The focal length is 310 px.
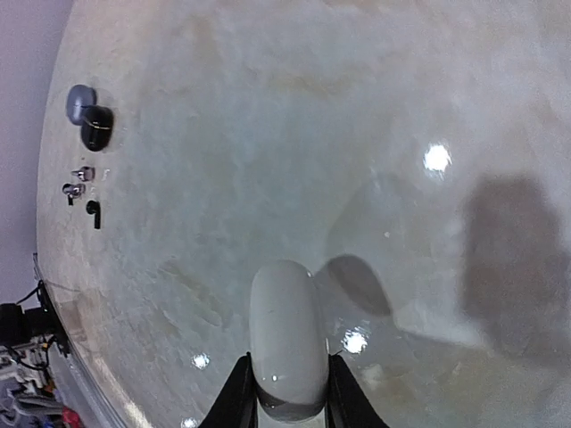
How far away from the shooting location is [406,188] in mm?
118

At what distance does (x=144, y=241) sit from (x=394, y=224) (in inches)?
7.77

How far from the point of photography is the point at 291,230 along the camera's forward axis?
0.150 metres

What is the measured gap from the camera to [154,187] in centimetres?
21.7

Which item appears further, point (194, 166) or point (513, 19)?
point (194, 166)

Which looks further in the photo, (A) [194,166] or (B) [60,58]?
(B) [60,58]

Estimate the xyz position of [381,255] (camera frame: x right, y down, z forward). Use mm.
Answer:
(40, 18, 125)

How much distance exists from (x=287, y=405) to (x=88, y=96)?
14.27 inches

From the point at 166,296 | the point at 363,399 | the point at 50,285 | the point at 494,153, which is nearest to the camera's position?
the point at 363,399

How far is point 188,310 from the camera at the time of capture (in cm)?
20.3

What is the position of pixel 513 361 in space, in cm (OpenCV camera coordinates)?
(9.4, 6.2, 9.2)

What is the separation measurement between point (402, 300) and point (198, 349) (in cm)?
15.3

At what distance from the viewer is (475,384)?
100mm

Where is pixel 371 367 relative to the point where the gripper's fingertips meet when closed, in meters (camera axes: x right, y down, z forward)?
(0.039, 0.021, 0.036)

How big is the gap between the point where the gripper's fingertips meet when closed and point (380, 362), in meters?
0.057

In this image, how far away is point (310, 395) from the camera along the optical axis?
0.070 meters

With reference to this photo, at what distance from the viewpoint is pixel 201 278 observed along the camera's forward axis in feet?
0.628

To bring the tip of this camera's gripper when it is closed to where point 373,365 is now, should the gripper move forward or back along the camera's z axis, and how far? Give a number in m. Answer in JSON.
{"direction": "forward", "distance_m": 0.035}

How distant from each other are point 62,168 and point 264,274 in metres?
0.455

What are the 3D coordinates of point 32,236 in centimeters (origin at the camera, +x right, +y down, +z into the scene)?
(-65.0, 6.2, 58.8)

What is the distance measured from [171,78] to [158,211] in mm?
102

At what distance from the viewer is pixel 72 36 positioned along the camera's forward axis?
1.280 ft

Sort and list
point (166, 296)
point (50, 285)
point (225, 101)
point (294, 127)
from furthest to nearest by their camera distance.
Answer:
point (50, 285), point (166, 296), point (225, 101), point (294, 127)

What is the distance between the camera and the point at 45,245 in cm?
49.0

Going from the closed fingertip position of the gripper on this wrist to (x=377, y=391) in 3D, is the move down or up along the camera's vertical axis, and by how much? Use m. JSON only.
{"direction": "down", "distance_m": 0.035}

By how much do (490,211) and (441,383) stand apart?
0.078m

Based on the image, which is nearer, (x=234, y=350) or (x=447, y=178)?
(x=447, y=178)
